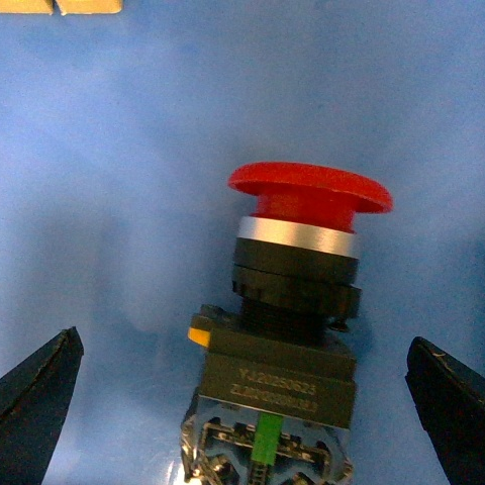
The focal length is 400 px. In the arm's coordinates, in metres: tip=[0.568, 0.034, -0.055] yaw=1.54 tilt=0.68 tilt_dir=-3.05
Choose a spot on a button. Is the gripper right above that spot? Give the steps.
Button: pixel (293, 304)
Where the gripper would land: (236, 333)
Error right in the image: about 0.012 m
Error up in the image: about 0.007 m
Image right, in the arm's axes = (cos(yaw), sin(yaw)) = (cos(1.54), sin(1.54)) = (0.031, 1.000)
Image up, in the arm's axes = (-sin(yaw), cos(yaw)) = (-1.000, 0.031)
Move = error right * image right + error up * image up = 0.012 * (0.031, 1.000) + 0.007 * (-1.000, 0.031) = (-0.007, 0.012) m
Goal = tip + move = (0.568, 0.034) + (-0.007, 0.012) = (0.561, 0.046) m
Length of the move = sqrt((-0.007)^2 + 0.012^2) = 0.014 m
Lined up (within 0.02 m)? 0.014 < 0.02, so yes
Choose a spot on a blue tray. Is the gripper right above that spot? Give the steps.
Blue tray: pixel (29, 201)
Where the gripper would land: (236, 333)
Error right in the image: about -0.066 m
Error up in the image: about 0.039 m
Image right, in the arm's axes = (cos(yaw), sin(yaw)) = (cos(1.54), sin(1.54)) = (0.031, 1.000)
Image up, in the arm's axes = (-sin(yaw), cos(yaw)) = (-1.000, 0.031)
Move = error right * image right + error up * image up = -0.066 * (0.031, 1.000) + 0.039 * (-1.000, 0.031) = (-0.041, -0.065) m
Goal = tip + move = (0.568, 0.034) + (-0.041, -0.065) = (0.527, -0.031) m
Length of the move = sqrt((-0.041)^2 + (-0.065)^2) = 0.077 m
Lined up (within 0.02 m)? 0.077 >= 0.02, so no
